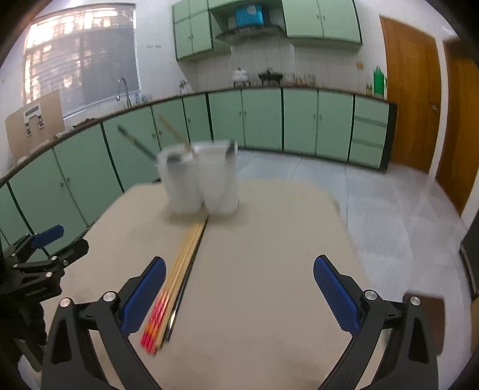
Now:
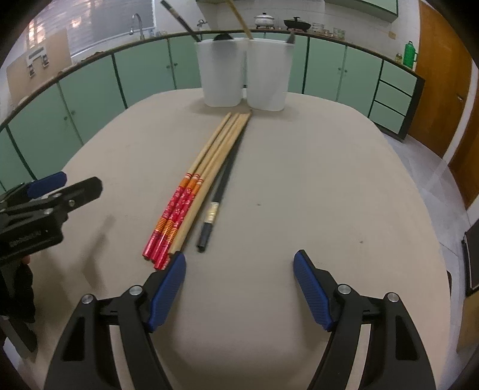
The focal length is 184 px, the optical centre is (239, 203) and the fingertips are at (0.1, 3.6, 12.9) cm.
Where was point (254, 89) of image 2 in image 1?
[208, 198]
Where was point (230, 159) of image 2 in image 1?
[186, 277]
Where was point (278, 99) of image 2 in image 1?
[230, 203]
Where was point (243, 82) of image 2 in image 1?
[199, 191]
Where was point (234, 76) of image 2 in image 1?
[190, 189]
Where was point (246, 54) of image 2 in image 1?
[195, 171]
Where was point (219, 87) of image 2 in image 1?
[180, 199]
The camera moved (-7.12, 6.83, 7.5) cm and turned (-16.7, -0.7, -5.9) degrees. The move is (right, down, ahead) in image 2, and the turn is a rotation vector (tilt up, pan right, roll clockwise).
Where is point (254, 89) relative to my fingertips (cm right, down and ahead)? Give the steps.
In image 1: (208, 198)
Lens distortion: too large to triangulate
Depth by eye ≈ 25.1 cm
Right of the camera ≈ 2.4 cm
Down from the camera ≈ -18.2 cm
From the fingertips = (right, down, depth) - fingertips = (2.4, -18.2, 25.1) - (0.1, 3.6, 12.9) = (2.3, -21.8, 12.2) cm
Between the fingers? no
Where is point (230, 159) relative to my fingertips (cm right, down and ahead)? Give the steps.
In image 1: (186, 277)
Lens distortion: too large to triangulate
Depth by eye ≈ 18.9 cm
Right of the camera ≈ -1.0 cm
Down from the camera ≈ -4.7 cm
From the fingertips = (right, down, depth) - fingertips = (-1.0, -4.7, 18.9) - (0.1, 3.6, 12.9) = (-1.1, -8.3, 6.0) cm
Between the fingers? no
